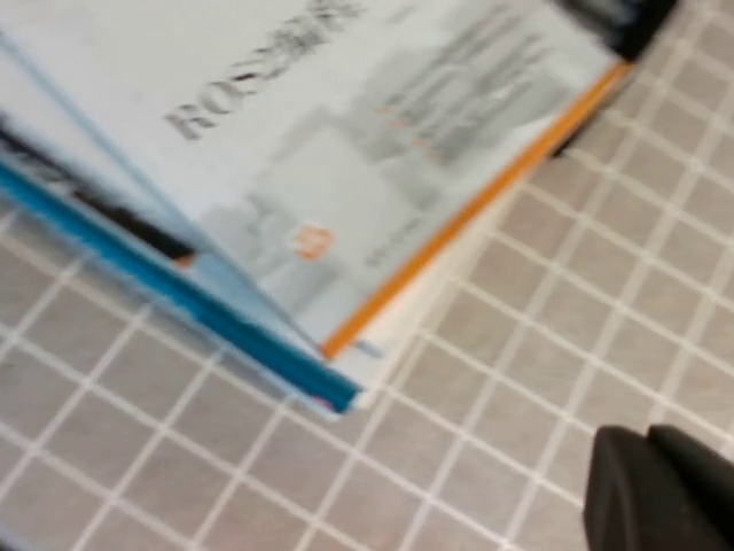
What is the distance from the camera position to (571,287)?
426mm

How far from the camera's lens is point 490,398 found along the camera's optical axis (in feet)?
1.309

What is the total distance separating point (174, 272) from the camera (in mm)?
313

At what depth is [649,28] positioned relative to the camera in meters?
0.381

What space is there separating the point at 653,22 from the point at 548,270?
148 millimetres

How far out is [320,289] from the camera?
274mm

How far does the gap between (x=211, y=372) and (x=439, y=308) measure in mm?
136

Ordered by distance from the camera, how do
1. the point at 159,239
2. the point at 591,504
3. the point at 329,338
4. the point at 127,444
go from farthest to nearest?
the point at 127,444, the point at 159,239, the point at 329,338, the point at 591,504

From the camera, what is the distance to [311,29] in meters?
0.303

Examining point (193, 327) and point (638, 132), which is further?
point (638, 132)

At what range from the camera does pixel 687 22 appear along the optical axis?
0.487m

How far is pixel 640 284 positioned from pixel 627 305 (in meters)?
0.017

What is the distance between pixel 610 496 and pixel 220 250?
0.199 metres

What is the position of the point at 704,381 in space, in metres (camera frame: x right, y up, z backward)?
(0.204, -0.055, -0.421)

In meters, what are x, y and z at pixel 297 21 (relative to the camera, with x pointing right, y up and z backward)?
(-0.029, 0.116, -0.303)

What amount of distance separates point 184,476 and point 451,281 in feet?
0.607

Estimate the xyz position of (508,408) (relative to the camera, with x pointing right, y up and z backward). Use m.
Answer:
(0.082, -0.067, -0.399)

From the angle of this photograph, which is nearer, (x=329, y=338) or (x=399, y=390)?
(x=329, y=338)

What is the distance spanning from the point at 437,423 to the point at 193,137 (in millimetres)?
206

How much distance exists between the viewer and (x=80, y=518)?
34.9 cm

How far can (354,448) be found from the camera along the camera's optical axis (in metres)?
0.380

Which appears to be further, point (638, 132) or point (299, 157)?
point (638, 132)

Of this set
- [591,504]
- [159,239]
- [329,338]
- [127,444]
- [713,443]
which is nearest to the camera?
[591,504]
